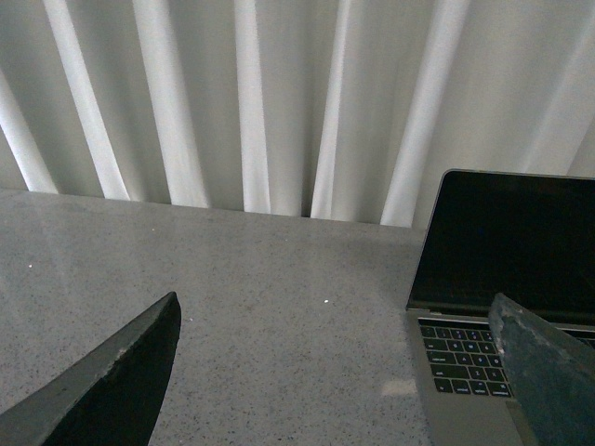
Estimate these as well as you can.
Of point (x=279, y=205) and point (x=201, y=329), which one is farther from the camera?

point (x=279, y=205)

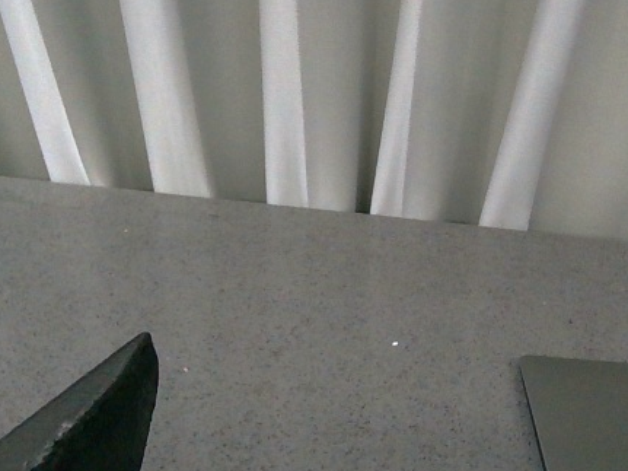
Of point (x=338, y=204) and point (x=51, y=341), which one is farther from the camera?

point (x=338, y=204)

